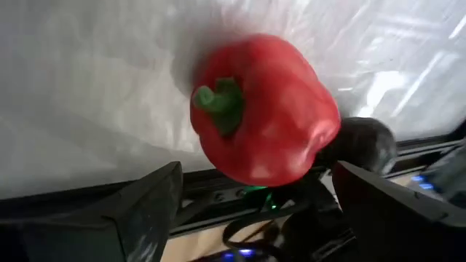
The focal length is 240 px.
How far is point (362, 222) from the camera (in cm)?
8.6
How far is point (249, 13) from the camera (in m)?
0.143
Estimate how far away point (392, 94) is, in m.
0.256
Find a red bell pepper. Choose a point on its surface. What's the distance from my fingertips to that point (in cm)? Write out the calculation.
Where the fingertips would meet: at (259, 173), depth ≈ 10.9 cm
Red bell pepper: at (263, 109), depth ≈ 11.8 cm
Forward = object depth − fingertip depth = 11.8 − 10.9 = 0.9 cm
Right of the fingertips ≈ 0.3 cm
Down from the fingertips ≈ -3.0 cm
Total distance = √(forward² + right² + down²) = √(0.9² + 0.3² + (-3.0)²) = 3.1 cm
